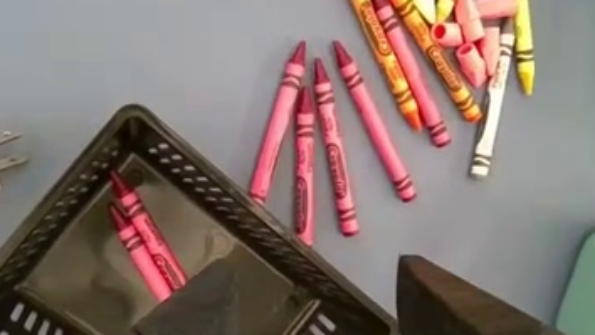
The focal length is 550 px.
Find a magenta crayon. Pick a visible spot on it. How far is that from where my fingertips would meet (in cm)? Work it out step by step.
Where the fingertips would meet: pixel (315, 292), depth ≈ 10.9 cm
Magenta crayon: pixel (350, 68), depth ≈ 27.2 cm
Forward = object depth - fingertip depth = 27.2 - 10.9 = 16.3 cm
Right of the fingertips ≈ 3.3 cm
Down from the fingertips ≈ -8.3 cm
Distance = sqrt(forward^2 + right^2 + down^2) = sqrt(16.3^2 + 3.3^2 + (-8.3)^2) = 18.6 cm
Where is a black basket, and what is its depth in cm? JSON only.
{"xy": [54, 298], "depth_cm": 25.3}
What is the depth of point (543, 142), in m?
0.317
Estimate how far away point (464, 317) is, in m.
0.077
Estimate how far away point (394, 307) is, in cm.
30.4
